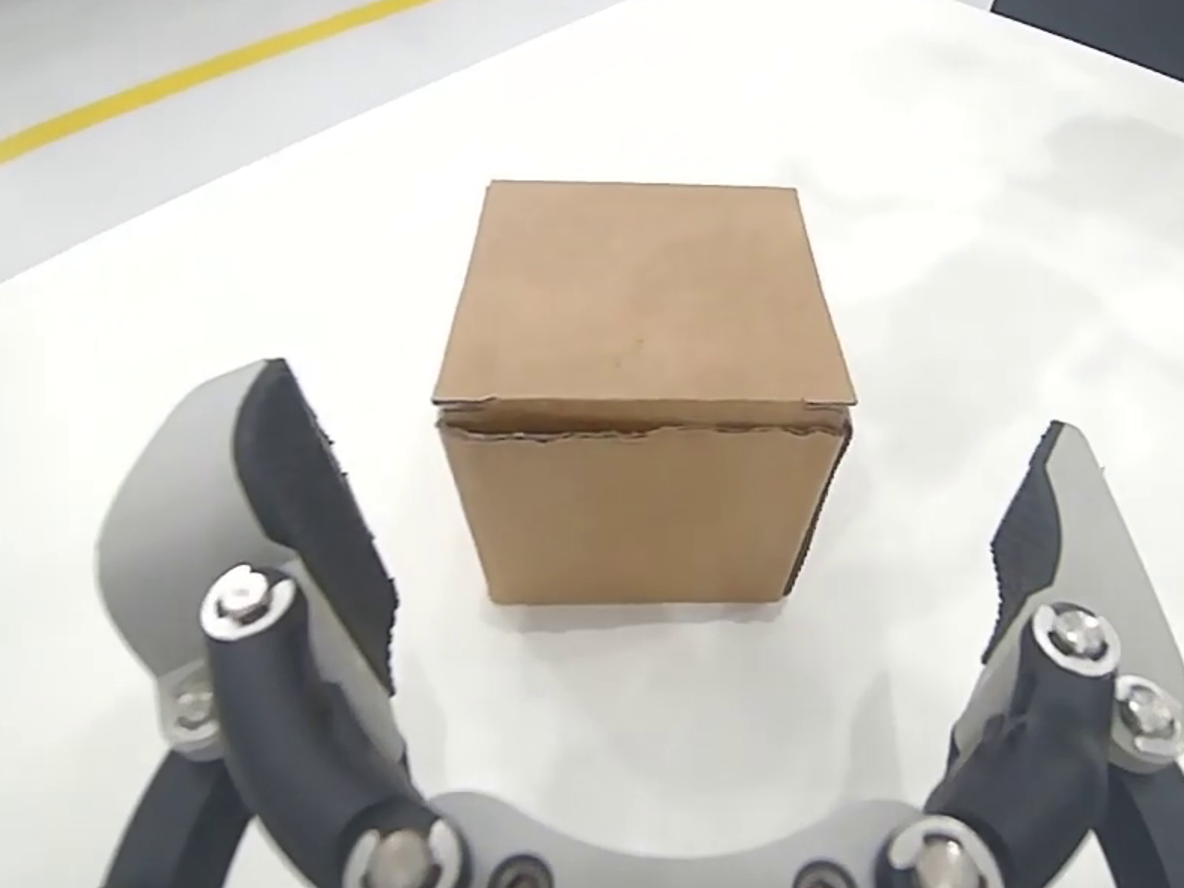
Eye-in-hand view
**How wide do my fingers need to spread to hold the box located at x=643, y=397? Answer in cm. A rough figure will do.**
8 centimetres

